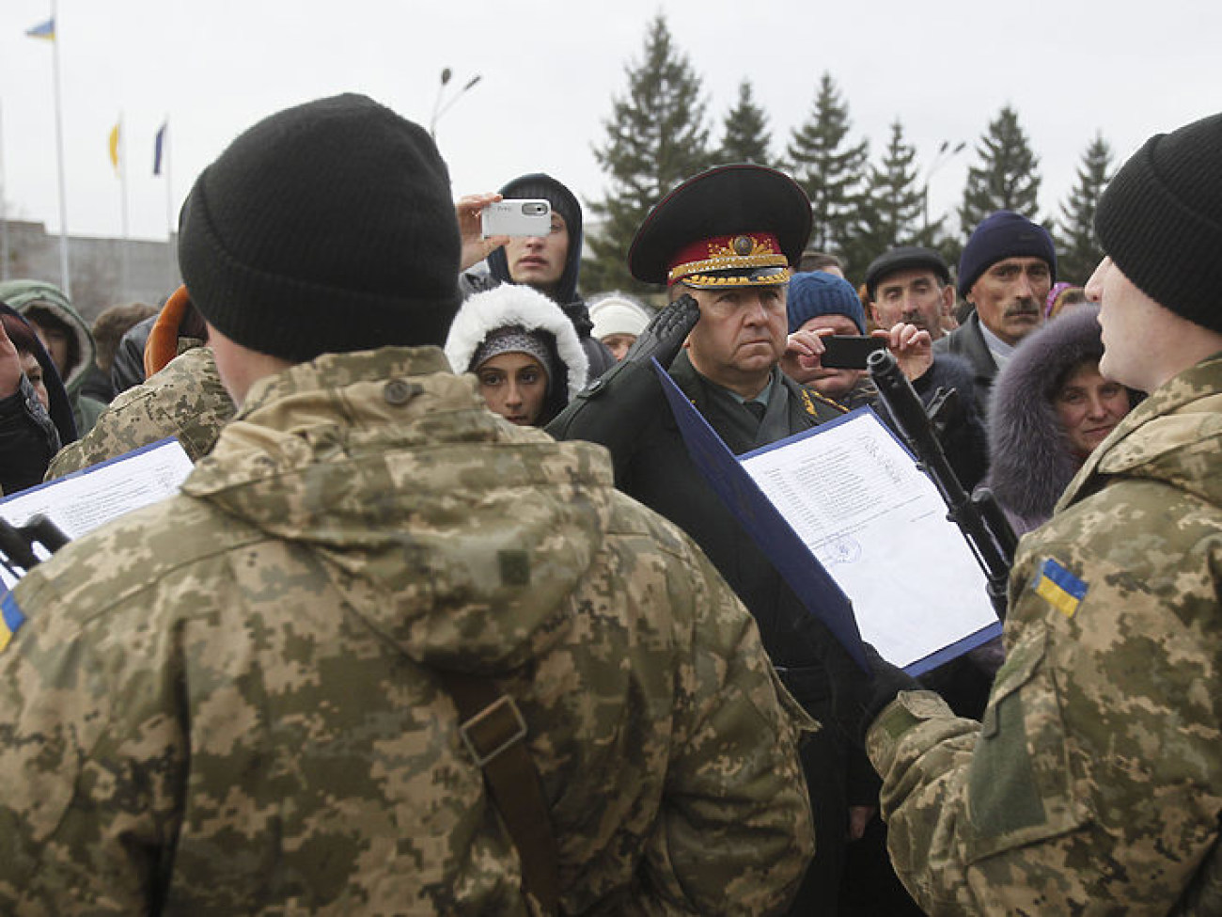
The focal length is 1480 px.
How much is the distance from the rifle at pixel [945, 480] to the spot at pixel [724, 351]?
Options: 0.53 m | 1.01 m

0.53 m

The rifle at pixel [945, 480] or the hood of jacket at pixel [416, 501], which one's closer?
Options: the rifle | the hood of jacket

the hood of jacket

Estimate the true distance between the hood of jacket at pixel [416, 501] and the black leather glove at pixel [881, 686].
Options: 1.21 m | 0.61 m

0.61 m

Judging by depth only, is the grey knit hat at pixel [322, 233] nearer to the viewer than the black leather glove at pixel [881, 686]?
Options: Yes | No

Yes

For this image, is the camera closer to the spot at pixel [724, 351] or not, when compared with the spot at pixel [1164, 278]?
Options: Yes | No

No

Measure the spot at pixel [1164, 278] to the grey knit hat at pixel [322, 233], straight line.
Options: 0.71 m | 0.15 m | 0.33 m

0.71 m

